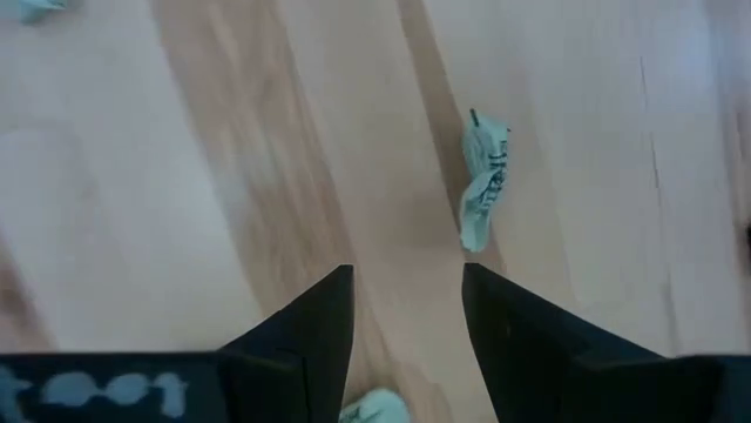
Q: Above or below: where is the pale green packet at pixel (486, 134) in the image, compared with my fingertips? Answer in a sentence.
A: The pale green packet at pixel (486, 134) appears above the fingertips in the image.
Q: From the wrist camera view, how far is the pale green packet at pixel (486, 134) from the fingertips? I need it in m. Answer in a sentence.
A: From the fingertips, the distance to the pale green packet at pixel (486, 134) comes to 0.072 m.
